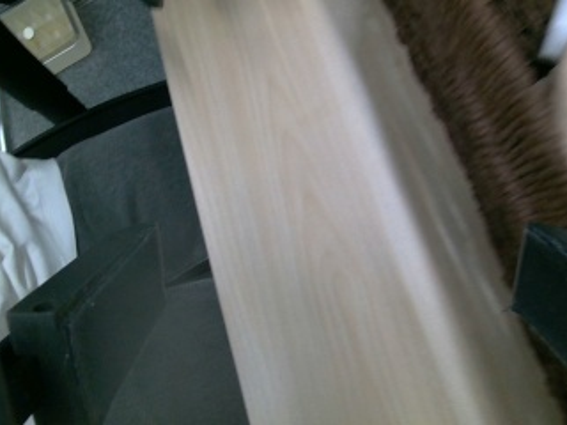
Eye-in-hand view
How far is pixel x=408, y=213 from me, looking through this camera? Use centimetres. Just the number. 21.2
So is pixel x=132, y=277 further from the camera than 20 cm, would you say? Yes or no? no
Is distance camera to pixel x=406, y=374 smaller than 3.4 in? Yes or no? no
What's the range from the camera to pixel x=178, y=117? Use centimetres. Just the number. 27.1
